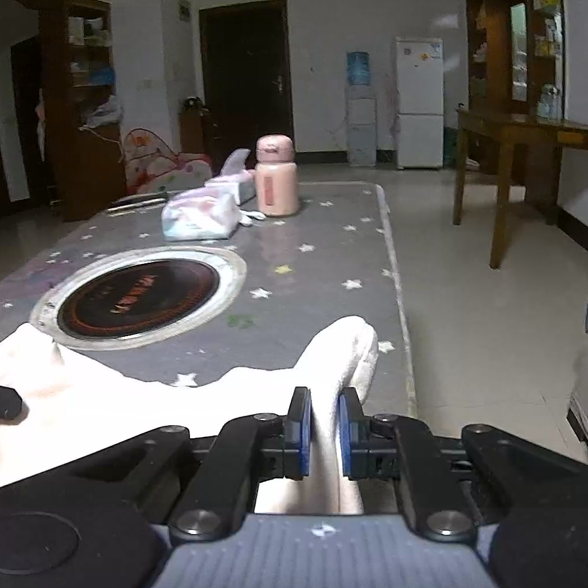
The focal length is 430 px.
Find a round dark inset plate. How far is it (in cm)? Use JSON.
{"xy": [143, 297], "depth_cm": 54.0}
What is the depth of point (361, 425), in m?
0.102
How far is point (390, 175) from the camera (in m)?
4.199
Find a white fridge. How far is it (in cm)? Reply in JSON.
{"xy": [420, 56], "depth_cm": 382.2}
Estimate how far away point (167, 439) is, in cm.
8.1
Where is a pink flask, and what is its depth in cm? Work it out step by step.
Pixel: (276, 170)
Opposite edges: (272, 135), (279, 215)
Size in pixels = sqrt((279 - 272)**2 + (215 - 135)**2) = 80 px
Physical size ~ 15.3 cm
Distance from the camera = focal length * physical size / size in pixels = 430 * 15.3 / 80 = 82.2 cm
